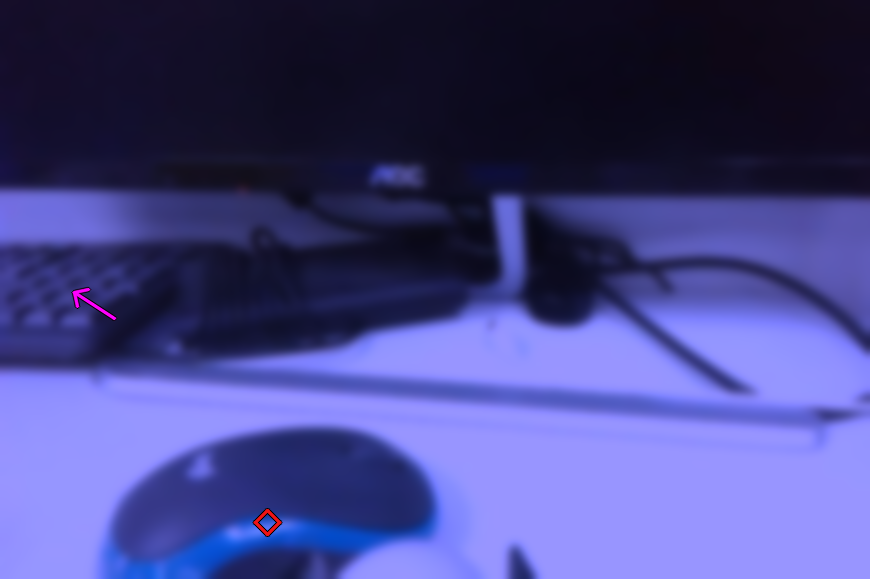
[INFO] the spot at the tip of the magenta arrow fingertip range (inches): 12.4
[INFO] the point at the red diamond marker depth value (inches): 7.1
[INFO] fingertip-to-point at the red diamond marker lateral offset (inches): left 1.9
